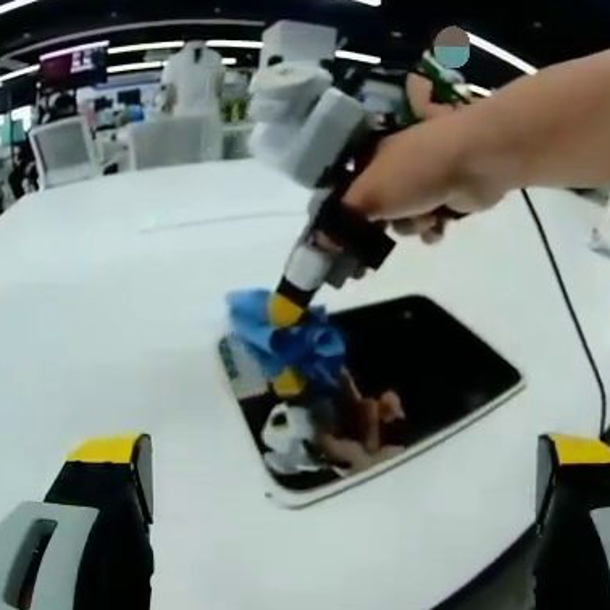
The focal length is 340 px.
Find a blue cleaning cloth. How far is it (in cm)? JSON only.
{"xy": [310, 344], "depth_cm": 27.2}
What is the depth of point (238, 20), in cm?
411.4
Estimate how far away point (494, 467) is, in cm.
19.2
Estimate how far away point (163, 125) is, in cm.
166.3
